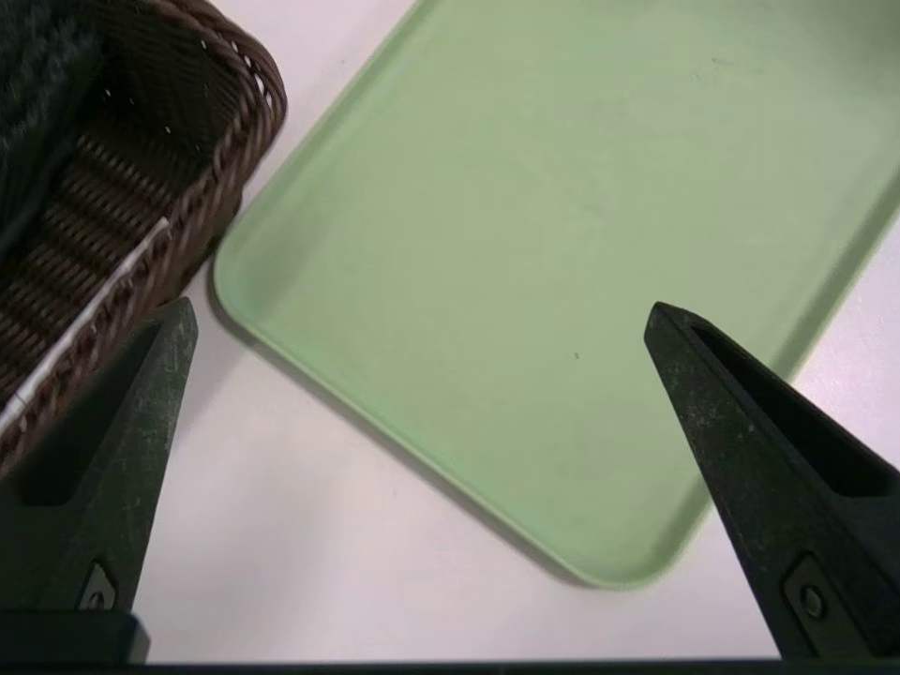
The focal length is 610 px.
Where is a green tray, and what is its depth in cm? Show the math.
Location: (580, 160)
Edge pixels: (387, 41), (825, 322)
Size in the image = sqrt((825 - 387)^2 + (322 - 41)^2) = 520 px
Physical size: about 27.3 cm
Distance = focal length * physical size / size in the image = 610 * 27.3 / 520 = 32.0 cm
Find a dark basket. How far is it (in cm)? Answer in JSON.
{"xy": [188, 101], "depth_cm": 28.1}
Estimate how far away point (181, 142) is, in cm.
32.2
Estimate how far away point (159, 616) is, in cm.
29.7
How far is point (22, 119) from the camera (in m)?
0.238
